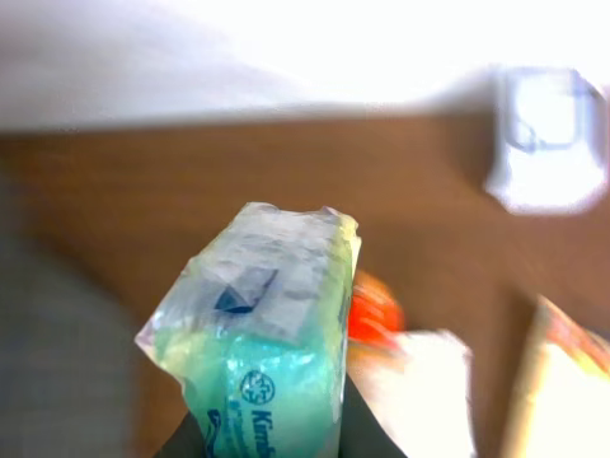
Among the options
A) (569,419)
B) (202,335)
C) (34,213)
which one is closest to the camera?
(202,335)

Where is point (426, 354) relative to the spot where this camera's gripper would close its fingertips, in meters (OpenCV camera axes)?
(0.121, 0.085, 0.303)

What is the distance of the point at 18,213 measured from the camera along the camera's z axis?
49.3 cm

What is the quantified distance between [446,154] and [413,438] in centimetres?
31.4

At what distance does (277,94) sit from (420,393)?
1.222ft

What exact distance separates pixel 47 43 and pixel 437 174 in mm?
449

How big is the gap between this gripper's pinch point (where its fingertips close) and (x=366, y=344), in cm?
30.5

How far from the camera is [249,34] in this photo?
419 millimetres

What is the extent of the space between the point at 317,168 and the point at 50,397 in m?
0.375

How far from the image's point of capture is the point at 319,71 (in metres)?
0.479

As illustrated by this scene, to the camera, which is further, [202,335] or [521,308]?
[521,308]

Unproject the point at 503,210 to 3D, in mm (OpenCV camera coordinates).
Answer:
(225, -21, 479)

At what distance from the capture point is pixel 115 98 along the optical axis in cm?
49.9

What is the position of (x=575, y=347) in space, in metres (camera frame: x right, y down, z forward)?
(0.242, 0.107, 0.380)

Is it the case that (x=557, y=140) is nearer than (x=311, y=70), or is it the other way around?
(x=557, y=140)

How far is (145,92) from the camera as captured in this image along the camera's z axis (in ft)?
1.618

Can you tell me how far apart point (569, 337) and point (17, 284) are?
0.545 metres

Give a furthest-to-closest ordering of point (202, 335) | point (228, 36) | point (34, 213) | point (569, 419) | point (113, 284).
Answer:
1. point (34, 213)
2. point (113, 284)
3. point (228, 36)
4. point (569, 419)
5. point (202, 335)

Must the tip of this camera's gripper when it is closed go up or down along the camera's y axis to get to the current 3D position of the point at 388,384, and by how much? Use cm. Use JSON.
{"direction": "down", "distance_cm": 11.2}

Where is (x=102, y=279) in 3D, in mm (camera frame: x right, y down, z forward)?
(-234, 58, 463)

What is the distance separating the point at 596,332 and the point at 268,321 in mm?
487

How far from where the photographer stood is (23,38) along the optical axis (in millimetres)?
399

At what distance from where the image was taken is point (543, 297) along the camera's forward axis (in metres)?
0.447

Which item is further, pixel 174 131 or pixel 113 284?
pixel 174 131

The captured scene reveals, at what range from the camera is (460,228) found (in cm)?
47.4

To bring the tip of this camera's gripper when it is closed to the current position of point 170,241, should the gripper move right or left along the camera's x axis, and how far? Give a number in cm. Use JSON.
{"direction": "left", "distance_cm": 15.1}

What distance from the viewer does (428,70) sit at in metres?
0.489
